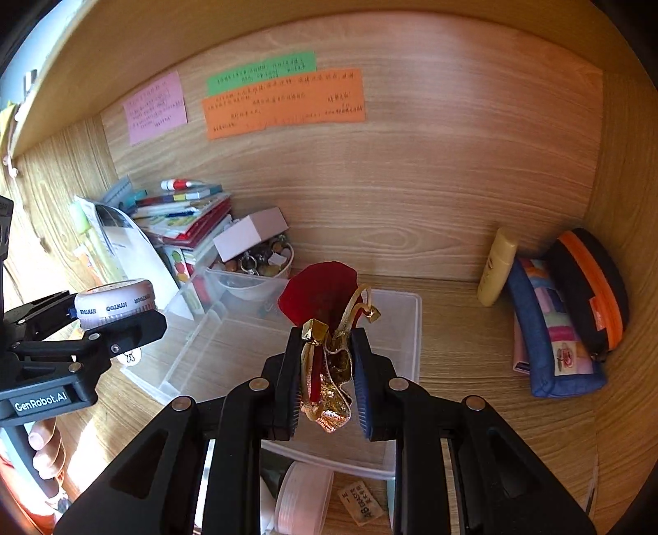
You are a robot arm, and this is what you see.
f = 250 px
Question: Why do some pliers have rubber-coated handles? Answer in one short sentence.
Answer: The rubber gives a more comfortable and secure grip.

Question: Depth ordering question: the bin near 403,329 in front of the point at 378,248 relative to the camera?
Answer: Yes

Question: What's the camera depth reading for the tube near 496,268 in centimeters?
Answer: 25.2 cm

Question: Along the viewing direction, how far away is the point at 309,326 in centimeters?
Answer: 10.3 cm

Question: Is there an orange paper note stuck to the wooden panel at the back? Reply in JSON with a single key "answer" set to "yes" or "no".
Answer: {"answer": "yes"}

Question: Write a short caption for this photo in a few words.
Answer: Gripper holding a red and gold ornament

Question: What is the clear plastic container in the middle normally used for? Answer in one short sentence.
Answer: It is normally used for storing and organising small items.

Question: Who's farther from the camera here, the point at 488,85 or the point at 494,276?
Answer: The point at 494,276

